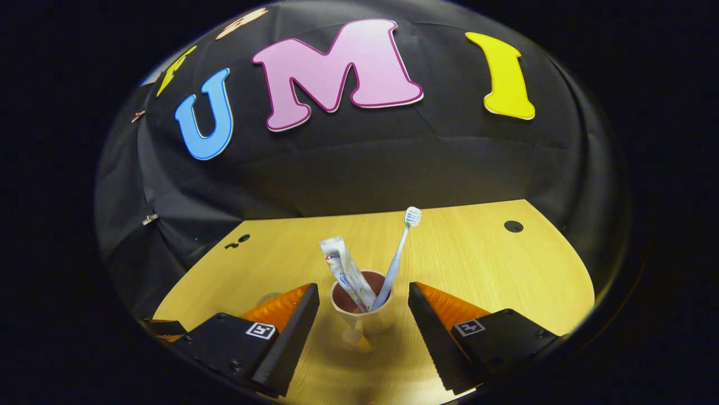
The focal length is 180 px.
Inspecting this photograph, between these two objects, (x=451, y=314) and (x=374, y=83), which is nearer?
(x=451, y=314)

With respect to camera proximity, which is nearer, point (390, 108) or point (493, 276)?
point (493, 276)

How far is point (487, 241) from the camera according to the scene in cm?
30.4

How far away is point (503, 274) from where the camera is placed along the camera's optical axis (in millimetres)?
217

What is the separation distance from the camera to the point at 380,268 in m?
0.326

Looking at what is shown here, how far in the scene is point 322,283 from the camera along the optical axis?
0.317 metres

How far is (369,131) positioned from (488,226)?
1.199ft

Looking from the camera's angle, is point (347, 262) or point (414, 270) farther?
point (414, 270)

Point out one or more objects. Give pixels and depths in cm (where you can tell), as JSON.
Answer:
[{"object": "beige cup", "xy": [364, 322], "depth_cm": 16.6}, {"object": "white toothpaste tube", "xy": [344, 272], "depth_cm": 18.2}, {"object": "coaster", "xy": [269, 297]}, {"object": "white toothbrush", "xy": [397, 255]}]

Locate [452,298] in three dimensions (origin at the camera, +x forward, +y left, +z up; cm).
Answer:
(10.2, -6.7, -7.5)

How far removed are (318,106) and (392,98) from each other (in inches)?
6.20

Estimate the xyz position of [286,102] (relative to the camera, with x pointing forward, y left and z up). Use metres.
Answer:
(0.311, 0.161, 0.264)

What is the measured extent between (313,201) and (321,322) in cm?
37.4

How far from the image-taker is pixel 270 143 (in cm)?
38.6

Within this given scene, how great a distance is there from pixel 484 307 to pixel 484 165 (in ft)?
1.192

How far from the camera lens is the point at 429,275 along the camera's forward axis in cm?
27.7

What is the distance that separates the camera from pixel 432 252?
0.328 meters

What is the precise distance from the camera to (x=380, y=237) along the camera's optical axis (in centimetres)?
41.8
